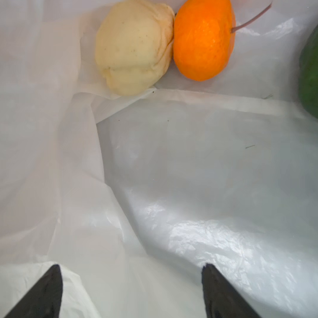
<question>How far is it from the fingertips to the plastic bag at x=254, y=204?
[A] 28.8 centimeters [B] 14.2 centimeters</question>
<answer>B</answer>
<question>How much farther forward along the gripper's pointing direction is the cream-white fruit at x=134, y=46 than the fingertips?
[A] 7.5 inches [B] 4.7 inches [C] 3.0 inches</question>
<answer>B</answer>
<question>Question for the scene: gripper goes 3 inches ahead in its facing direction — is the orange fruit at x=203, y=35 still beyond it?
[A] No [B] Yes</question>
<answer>B</answer>
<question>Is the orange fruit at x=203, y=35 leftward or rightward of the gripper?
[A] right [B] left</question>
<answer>A</answer>
